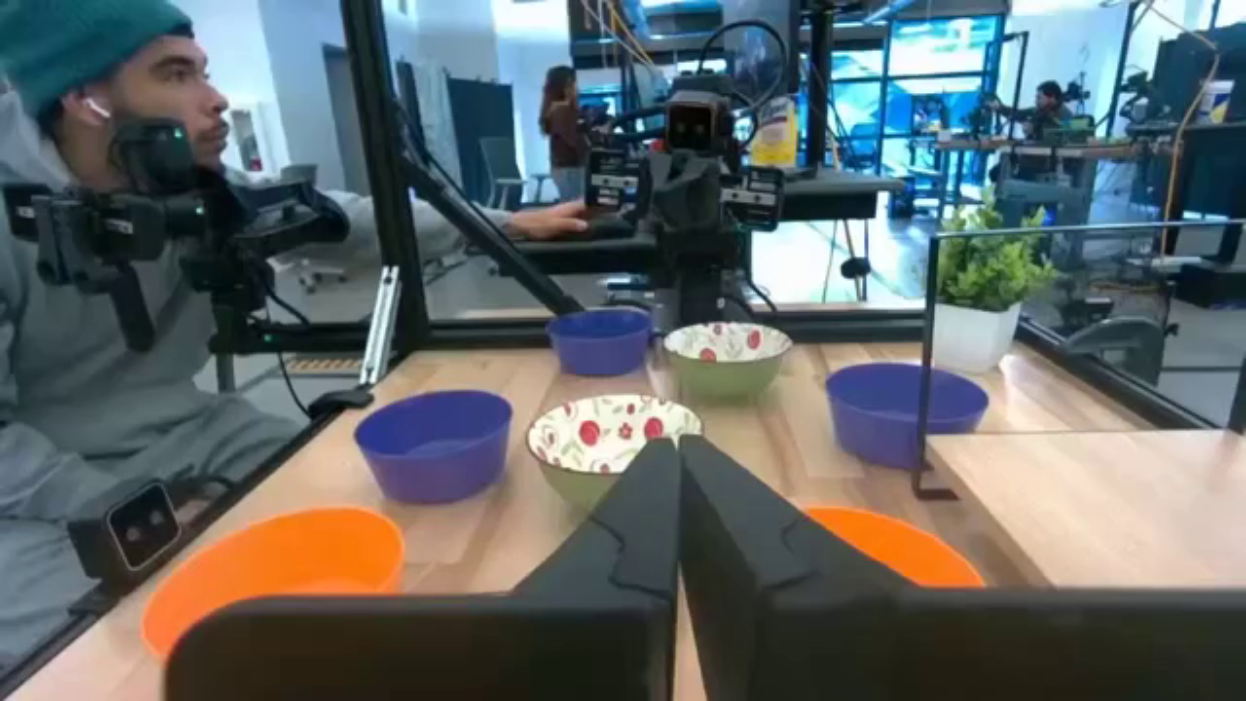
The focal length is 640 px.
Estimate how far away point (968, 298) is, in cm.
60.3
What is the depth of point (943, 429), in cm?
44.4
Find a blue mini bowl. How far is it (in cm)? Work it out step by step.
Location: (598, 337)
Edge pixels: (551, 341), (649, 341)
Apparent span = 649 - 551 = 98 px
Physical span ≈ 10.4 cm
Distance = focal length × physical span / apparent span = 640 × 10.4 / 98 = 67.9 cm
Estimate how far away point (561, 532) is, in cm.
41.6
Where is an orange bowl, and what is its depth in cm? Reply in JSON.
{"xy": [318, 552], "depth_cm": 36.1}
